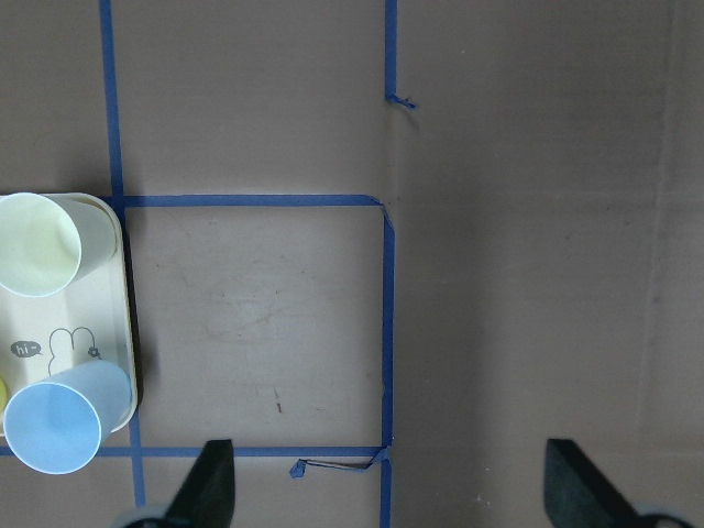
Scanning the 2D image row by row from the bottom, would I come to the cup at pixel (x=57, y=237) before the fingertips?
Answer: No.
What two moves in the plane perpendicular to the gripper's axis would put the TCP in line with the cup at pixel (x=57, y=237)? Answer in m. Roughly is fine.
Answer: Go 0.28 m left and 0.05 m up.
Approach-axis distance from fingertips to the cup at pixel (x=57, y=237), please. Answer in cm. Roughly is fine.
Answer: 30 cm forward.
